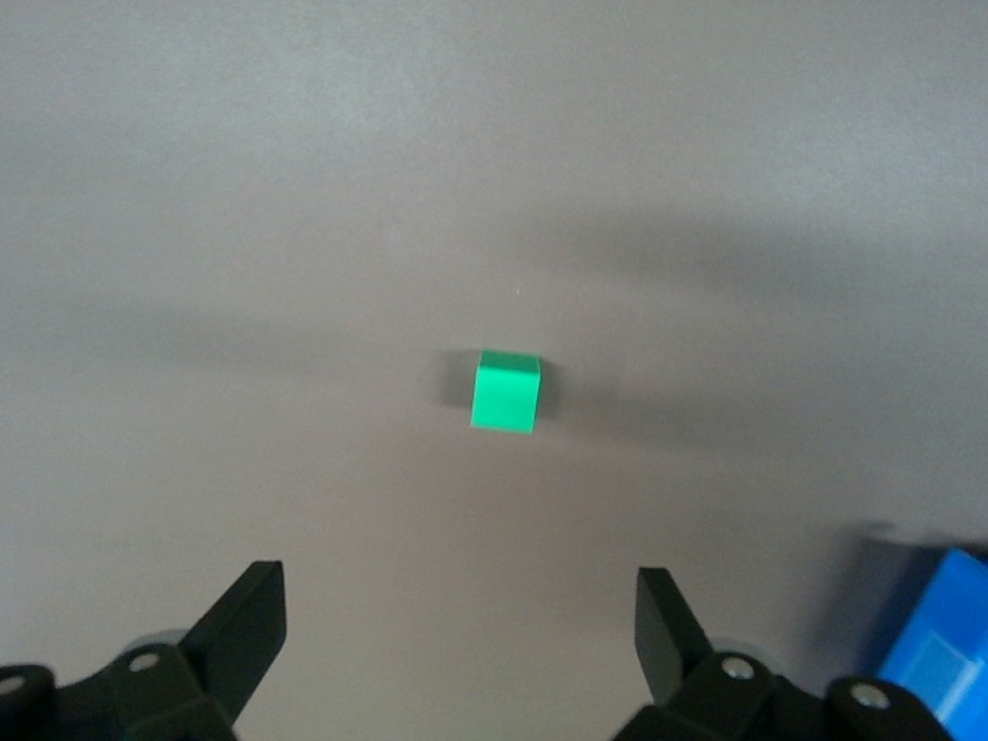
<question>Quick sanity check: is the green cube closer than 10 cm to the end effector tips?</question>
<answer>no</answer>
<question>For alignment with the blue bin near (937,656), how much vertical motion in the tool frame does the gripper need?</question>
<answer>11.7 cm down</answer>
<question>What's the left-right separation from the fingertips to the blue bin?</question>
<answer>26.6 cm right</answer>
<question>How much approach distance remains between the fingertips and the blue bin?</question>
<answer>approx. 17.4 cm</answer>
